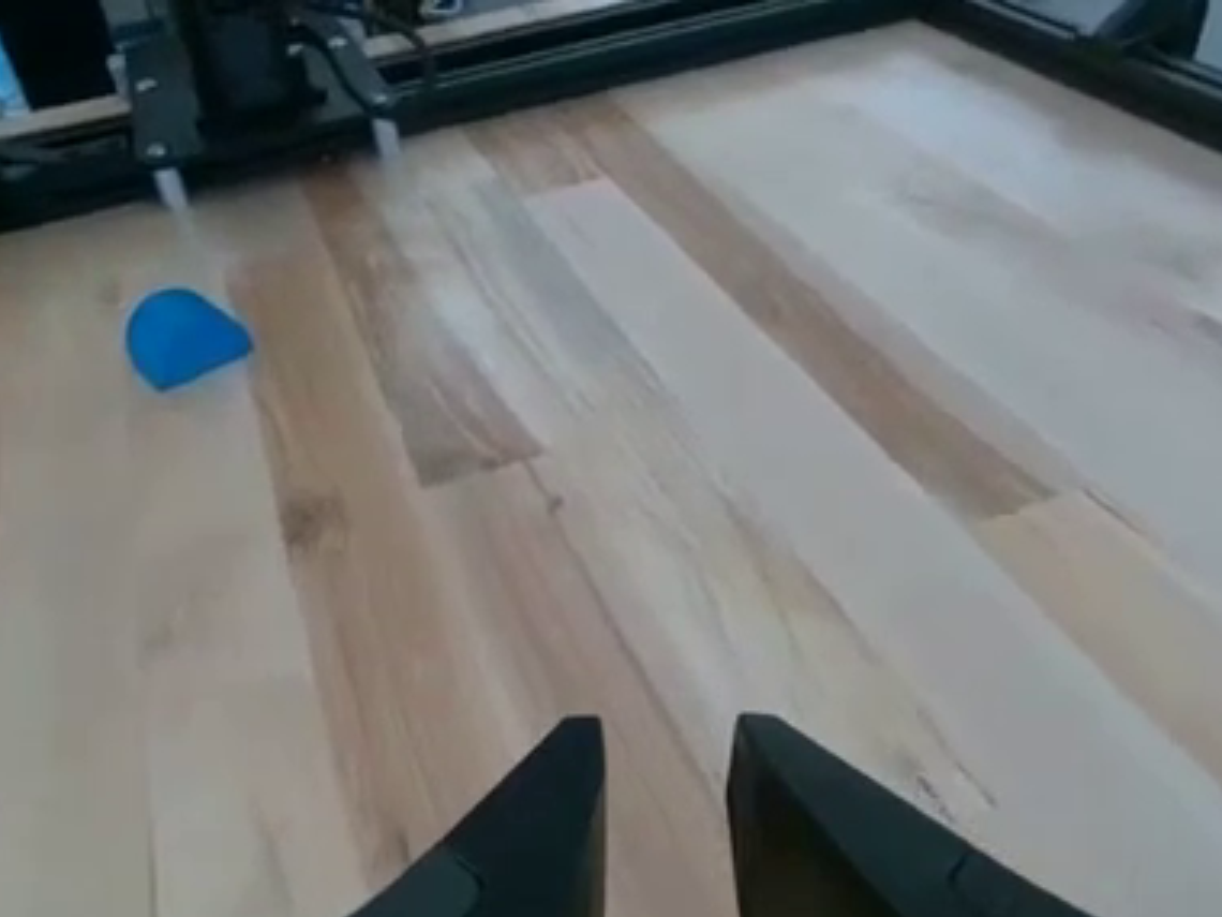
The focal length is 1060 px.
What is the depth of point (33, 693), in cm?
27.5
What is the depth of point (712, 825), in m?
0.227
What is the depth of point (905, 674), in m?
0.251
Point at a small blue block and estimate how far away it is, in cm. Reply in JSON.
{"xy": [188, 336], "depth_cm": 37.9}
